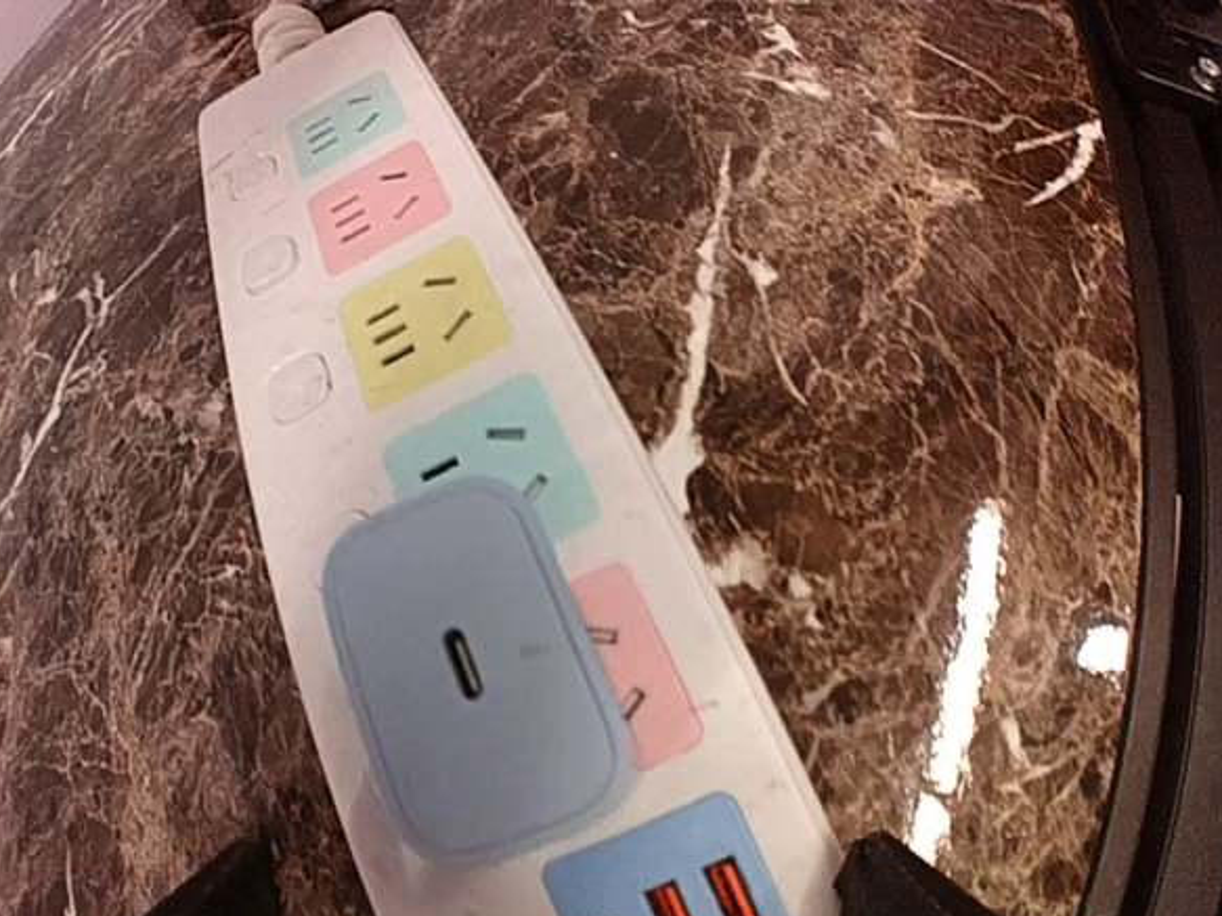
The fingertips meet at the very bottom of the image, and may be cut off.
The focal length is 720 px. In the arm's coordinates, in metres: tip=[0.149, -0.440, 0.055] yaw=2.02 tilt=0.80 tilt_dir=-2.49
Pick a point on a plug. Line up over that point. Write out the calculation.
Plug: pixel (493, 728)
Where the gripper would land: (586, 874)
Gap right in the picture ≈ -0.002 m
Gap up in the picture ≈ 0.022 m
Picture right, in the arm's axes = (cos(yaw), sin(yaw)) = (cos(2.02), sin(2.02)) = (-0.434, 0.901)
Picture up, in the arm's axes = (-sin(yaw), cos(yaw)) = (-0.901, -0.434)
Move = gap right × picture right + gap up × picture up = -0.002 × (-0.434, 0.901) + 0.022 × (-0.901, -0.434) = (-0.019, -0.011) m
Target = tip + move = (0.149, -0.440) + (-0.019, -0.011) = (0.130, -0.451) m
Distance to move = √((-0.019)² + (-0.011)²) = 0.022 m
Lined up before the move (within 0.02 m)? 0.022 ≥ 0.02, so no
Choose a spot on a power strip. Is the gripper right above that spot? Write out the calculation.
Power strip: pixel (399, 330)
Where the gripper would land: (586, 874)
Gap right in the picture ≈ -0.037 m
Gap up in the picture ≈ 0.107 m
Picture right, in the arm's axes = (cos(yaw), sin(yaw)) = (cos(2.02), sin(2.02)) = (-0.434, 0.901)
Picture up, in the arm's axes = (-sin(yaw), cos(yaw)) = (-0.901, -0.434)
Move = gap right × picture right + gap up × picture up = -0.037 × (-0.434, 0.901) + 0.107 × (-0.901, -0.434) = (-0.080, -0.080) m
Target = tip + move = (0.149, -0.440) + (-0.080, -0.080) = (0.069, -0.520) m
Distance to move = √((-0.080)² + (-0.080)²) = 0.113 m
Lined up (within 0.02 m)? 0.113 ≥ 0.02, so no
